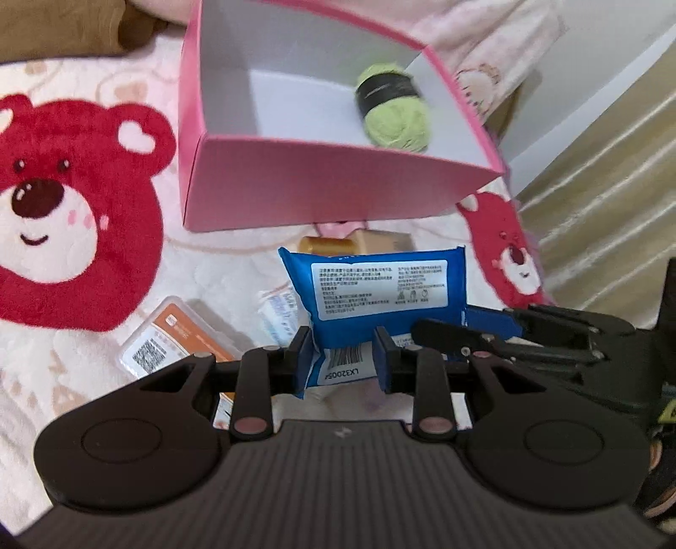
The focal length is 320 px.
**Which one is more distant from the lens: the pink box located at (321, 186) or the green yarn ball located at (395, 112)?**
The green yarn ball.

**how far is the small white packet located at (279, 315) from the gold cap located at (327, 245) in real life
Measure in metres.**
0.07 m.

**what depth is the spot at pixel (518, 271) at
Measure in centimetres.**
42 cm.

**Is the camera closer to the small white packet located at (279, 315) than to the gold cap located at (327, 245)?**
Yes.

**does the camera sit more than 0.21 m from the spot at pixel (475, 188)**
Yes.

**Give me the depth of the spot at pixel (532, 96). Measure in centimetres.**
68 cm.

